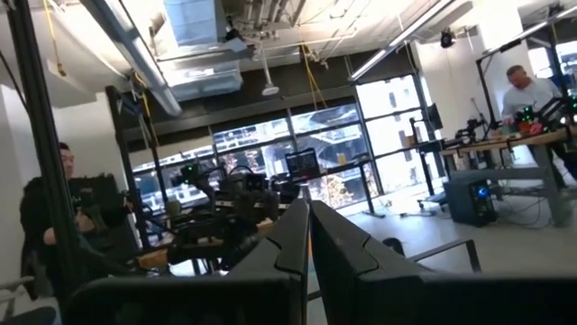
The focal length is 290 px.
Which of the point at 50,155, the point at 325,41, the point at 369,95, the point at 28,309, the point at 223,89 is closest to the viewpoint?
the point at 50,155

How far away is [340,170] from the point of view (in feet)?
17.072

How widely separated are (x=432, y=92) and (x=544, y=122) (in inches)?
89.37

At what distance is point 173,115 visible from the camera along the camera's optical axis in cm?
492.3

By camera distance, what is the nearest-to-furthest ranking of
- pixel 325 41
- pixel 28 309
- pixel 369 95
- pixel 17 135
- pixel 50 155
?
pixel 50 155 < pixel 28 309 < pixel 17 135 < pixel 325 41 < pixel 369 95

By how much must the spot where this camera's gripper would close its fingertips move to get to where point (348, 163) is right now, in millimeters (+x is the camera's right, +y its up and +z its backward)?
(1077, -28, -5105)

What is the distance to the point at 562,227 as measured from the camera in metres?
2.767

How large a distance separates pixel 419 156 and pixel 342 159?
1.326m

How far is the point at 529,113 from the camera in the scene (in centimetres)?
291.5

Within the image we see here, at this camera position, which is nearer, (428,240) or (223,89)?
(428,240)

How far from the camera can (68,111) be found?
12.549ft

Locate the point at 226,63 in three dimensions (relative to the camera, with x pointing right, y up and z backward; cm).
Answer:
(-88.8, 143.4, -431.2)

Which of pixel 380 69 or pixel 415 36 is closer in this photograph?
pixel 415 36

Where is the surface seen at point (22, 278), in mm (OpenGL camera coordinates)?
(-2261, -1000, -2480)

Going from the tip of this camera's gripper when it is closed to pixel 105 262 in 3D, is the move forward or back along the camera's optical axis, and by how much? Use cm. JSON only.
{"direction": "forward", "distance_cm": 58.0}

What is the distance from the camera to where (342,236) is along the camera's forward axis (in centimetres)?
7.6

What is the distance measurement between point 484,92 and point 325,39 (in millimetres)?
2667

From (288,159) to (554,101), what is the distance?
3.418 metres

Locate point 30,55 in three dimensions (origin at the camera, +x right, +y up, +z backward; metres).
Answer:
(-0.584, 0.240, -0.660)

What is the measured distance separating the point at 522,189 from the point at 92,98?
17.820 feet

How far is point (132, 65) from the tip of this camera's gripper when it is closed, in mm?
3322

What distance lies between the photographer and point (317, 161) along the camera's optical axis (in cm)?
512.8

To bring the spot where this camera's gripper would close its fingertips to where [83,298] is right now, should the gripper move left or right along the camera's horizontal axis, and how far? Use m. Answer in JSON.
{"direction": "left", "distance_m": 0.035}

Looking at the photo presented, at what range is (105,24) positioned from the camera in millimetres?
2173

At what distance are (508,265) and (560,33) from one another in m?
3.714

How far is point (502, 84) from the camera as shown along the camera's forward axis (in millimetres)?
4280
